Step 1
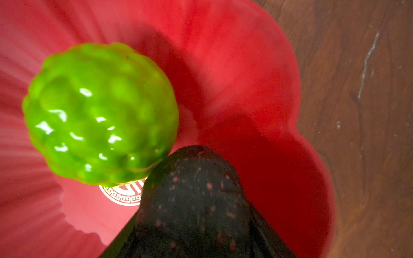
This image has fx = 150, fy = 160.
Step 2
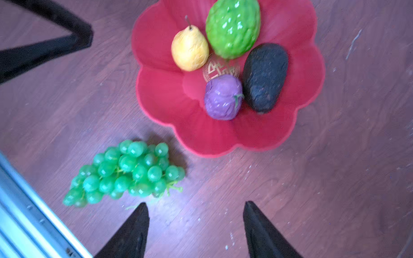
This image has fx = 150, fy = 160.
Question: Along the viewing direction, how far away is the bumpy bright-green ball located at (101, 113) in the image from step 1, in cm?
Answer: About 6.3cm.

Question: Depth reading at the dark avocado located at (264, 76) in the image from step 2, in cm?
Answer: About 19.6cm.

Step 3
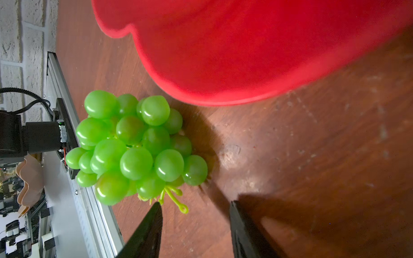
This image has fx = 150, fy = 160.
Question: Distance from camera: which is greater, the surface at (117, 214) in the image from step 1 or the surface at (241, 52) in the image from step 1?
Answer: The surface at (117, 214) in the image from step 1.

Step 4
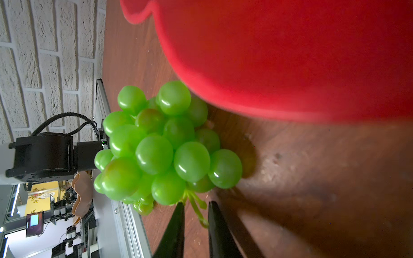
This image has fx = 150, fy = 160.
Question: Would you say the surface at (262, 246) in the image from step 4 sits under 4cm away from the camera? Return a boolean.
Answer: False

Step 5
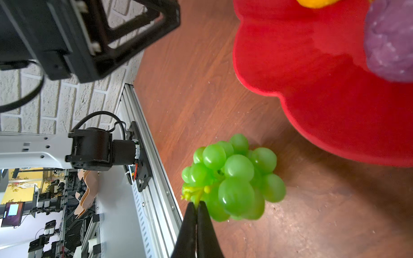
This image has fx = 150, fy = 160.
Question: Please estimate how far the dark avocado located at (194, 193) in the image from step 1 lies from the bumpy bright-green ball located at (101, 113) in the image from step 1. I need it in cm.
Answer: About 5.1cm.

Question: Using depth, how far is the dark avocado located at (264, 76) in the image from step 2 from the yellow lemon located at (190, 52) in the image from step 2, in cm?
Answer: About 10.2cm.

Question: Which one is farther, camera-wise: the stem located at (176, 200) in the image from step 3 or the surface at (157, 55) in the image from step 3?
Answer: The stem located at (176, 200) in the image from step 3.

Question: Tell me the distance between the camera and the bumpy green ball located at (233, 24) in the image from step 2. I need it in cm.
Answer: About 19.1cm.

